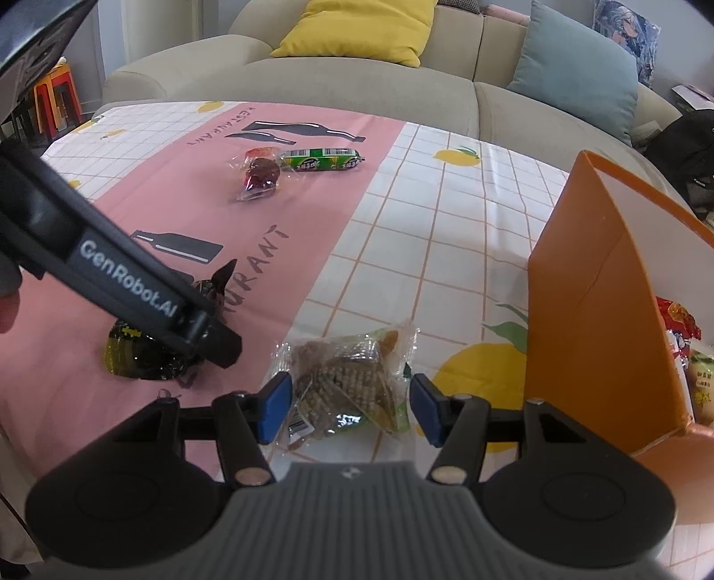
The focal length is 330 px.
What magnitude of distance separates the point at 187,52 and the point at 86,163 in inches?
26.25

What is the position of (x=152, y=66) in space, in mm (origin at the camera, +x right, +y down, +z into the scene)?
(-556, -655, 631)

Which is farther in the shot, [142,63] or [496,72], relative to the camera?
[496,72]

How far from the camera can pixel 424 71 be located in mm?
738

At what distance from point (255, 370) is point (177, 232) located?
155 mm

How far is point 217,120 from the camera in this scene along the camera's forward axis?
43.3 cm

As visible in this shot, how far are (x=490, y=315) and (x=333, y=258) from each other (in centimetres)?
12.2

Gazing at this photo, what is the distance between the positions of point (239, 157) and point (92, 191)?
0.647 ft

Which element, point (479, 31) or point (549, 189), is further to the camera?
point (479, 31)

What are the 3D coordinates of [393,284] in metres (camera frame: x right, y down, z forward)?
(0.029, -0.012, 0.234)

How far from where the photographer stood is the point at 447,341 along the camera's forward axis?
0.676 ft

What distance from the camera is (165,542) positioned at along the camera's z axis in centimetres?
3.6

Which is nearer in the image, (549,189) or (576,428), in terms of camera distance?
(576,428)

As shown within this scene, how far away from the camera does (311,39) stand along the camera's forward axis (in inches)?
29.72

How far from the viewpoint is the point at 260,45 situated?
93.3cm

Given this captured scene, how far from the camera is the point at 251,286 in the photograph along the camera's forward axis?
22.2 cm

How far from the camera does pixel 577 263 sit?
16.1 centimetres

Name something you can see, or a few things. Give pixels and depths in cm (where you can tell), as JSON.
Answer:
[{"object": "orange box", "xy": [580, 290], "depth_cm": 14.9}, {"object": "clear packet", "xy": [346, 379]}]
